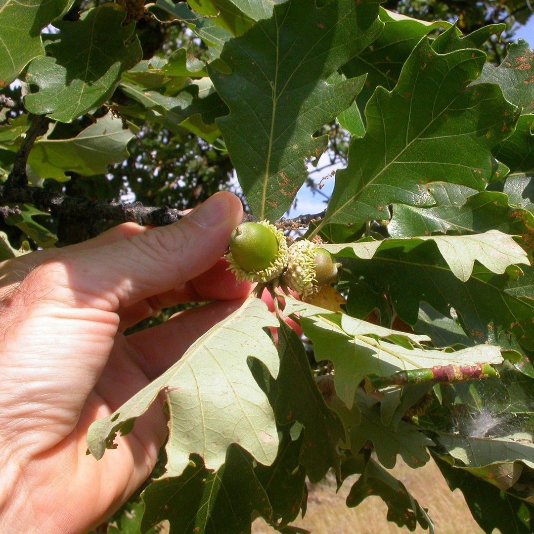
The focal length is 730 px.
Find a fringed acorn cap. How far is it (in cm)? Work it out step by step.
Position in the image: (256, 249)
Edge pixels: (238, 281), (275, 226)
Span in the image = sqrt((275 - 238)**2 + (281 - 226)**2) = 66 px
True span ~ 2.4 cm
Distance = focal length * true span / span in the image = 730 * 2.4 / 66 = 26.5 cm
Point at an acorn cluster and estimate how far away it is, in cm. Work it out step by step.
Position in the image: (279, 259)
Edge pixels: (230, 243), (334, 277)
Span in the image = sqrt((334 - 230)**2 + (277 - 243)**2) = 109 px
True span ~ 4.0 cm
Distance = focal length * true span / span in the image = 730 * 4.0 / 109 = 26.8 cm
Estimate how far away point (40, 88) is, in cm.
28.9
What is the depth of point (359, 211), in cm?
27.3
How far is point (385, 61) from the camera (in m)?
0.283
